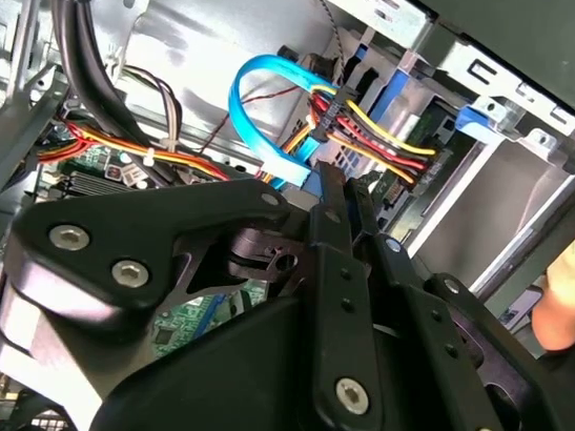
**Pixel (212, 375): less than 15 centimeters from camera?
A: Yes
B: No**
A

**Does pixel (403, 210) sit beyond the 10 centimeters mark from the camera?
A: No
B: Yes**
B

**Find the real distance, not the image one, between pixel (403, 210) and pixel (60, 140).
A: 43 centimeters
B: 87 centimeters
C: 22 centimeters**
C

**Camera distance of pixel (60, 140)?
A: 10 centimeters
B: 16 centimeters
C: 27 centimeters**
C

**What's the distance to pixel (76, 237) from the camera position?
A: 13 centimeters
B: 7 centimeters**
B

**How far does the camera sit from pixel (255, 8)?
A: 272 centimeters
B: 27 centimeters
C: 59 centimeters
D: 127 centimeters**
B

